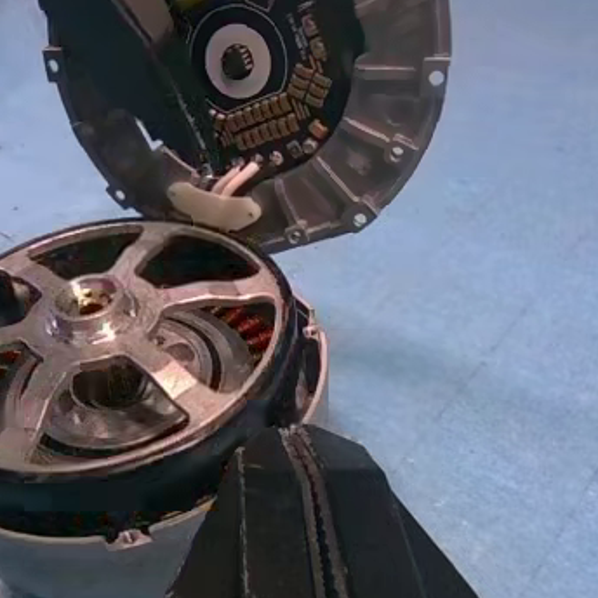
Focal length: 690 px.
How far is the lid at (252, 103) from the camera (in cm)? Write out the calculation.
Physical size ≈ 8.8 cm
Opposite edges: (65, 103), (440, 103)
Size in the image = 440 - 65 = 375 px
Distance from the camera = focal length * physical size / size in the image = 690 * 8.8 / 375 = 16.2 cm
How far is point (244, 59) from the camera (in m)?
0.16
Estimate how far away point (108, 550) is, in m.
0.14
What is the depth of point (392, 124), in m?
0.15
